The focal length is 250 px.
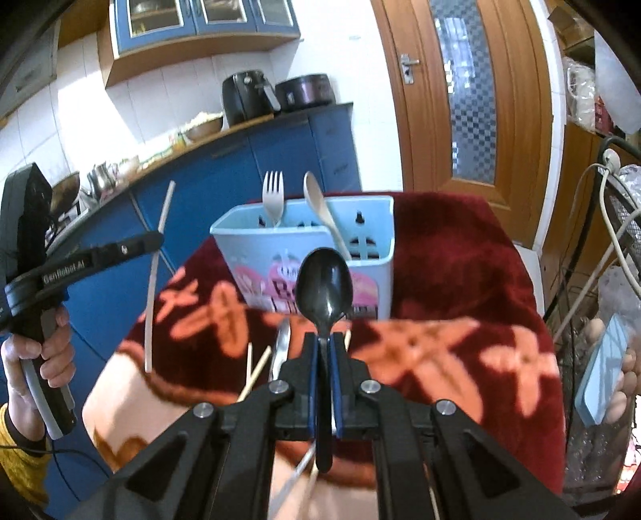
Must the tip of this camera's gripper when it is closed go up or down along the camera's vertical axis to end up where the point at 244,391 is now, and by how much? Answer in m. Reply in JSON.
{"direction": "down", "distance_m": 0.070}

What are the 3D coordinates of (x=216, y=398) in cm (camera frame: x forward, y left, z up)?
(21.0, 10.6, -12.2)

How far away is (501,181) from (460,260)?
1.152 meters

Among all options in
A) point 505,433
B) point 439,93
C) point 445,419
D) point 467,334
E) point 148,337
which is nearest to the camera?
point 445,419

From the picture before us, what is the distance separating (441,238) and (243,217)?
0.901 feet

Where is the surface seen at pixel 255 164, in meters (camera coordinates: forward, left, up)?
(0.840, 0.248, 0.429)

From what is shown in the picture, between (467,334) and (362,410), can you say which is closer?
(362,410)

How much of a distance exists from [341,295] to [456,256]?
0.239 metres

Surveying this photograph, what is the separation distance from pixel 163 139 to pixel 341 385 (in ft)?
4.358

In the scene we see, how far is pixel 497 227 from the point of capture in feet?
1.035

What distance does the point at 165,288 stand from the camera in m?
0.386

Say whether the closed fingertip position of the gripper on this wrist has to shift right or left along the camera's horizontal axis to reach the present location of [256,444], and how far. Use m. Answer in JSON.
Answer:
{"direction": "left", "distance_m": 0.018}

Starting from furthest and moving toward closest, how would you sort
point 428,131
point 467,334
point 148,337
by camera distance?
point 428,131 → point 467,334 → point 148,337

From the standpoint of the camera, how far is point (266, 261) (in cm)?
24.2

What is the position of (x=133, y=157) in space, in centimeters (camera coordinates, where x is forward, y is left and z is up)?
(63.0, 70.0, 44.8)

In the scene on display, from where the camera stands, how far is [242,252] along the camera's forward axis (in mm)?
248

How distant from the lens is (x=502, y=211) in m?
1.065

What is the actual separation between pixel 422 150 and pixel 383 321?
4.196 feet

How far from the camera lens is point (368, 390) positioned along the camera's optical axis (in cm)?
7.8

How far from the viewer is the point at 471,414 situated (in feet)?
0.485

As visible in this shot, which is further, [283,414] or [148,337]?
[148,337]

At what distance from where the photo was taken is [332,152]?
120.5 centimetres

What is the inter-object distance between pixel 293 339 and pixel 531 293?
11.37 inches

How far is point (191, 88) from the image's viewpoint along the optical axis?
870 mm

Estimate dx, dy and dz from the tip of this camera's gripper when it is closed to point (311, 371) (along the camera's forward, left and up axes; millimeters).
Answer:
(-41, 5, 1)

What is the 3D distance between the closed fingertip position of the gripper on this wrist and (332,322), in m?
0.016

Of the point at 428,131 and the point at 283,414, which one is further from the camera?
the point at 428,131
